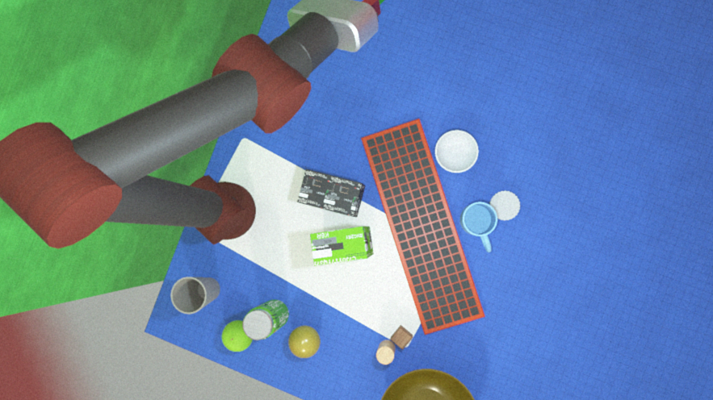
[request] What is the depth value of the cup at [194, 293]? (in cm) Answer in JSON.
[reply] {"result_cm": 124.2}
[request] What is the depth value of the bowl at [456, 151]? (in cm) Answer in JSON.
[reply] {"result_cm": 121.6}
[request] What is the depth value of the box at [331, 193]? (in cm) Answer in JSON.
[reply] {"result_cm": 116.5}
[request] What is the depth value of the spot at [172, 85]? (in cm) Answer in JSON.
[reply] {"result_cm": 140.8}
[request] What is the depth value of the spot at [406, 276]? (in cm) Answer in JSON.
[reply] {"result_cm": 120.6}
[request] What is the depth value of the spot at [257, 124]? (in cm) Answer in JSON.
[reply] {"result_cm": 80.5}
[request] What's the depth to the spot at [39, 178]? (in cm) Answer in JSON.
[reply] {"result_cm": 59.1}
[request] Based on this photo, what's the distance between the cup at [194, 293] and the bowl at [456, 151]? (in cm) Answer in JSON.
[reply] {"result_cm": 63.7}
